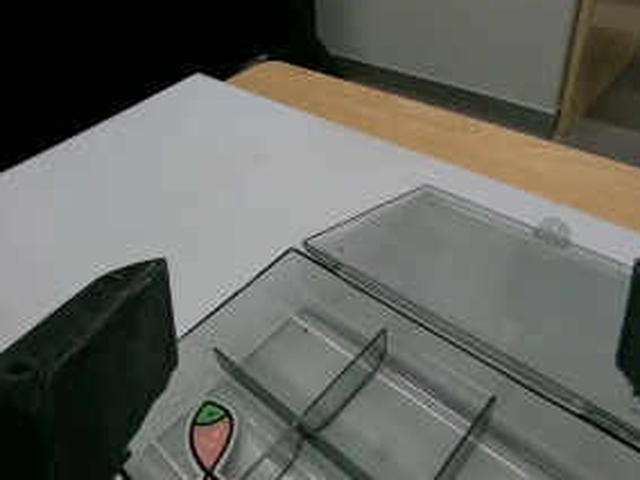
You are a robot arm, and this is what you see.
- 3D distance between the spot at (435, 21) and the spot at (589, 478): 56.8 inches
- spatial distance the spot at (338, 10) to the spot at (466, 284): 60.3 inches
- Euclidean the spot at (607, 132)–the spot at (591, 195): 48.4 inches
